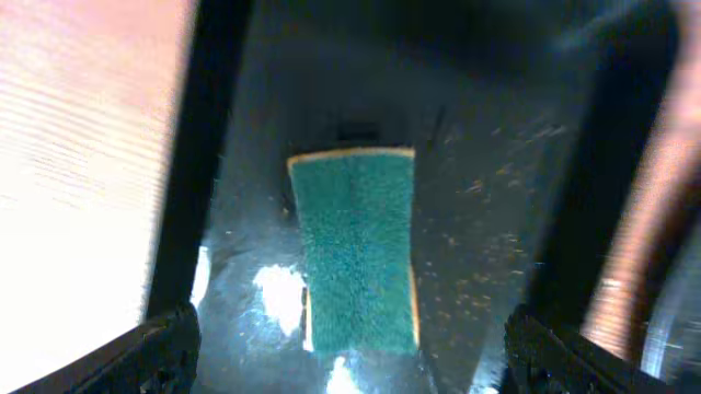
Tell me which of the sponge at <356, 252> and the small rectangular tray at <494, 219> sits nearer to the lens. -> The closer one is the sponge.
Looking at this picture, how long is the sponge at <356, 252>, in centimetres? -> Estimated 9.1 centimetres.
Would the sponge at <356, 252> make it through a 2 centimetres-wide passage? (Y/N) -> N.
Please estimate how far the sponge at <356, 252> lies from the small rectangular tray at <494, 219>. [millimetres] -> Roughly 78 millimetres.
